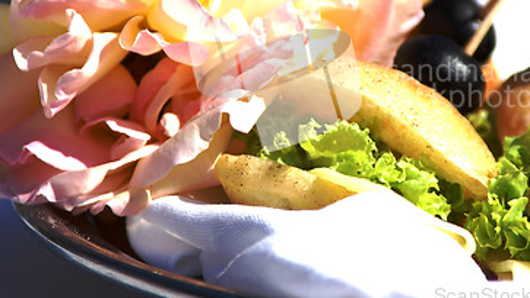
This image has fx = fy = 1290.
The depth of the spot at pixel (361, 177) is 30.0 centimeters.
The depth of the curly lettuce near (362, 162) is 30.1 centimeters.
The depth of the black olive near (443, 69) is 34.2 centimeters.
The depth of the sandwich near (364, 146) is 30.3 centimeters.
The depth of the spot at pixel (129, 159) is 29.8 centimeters.
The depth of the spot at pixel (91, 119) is 30.7 centimeters.
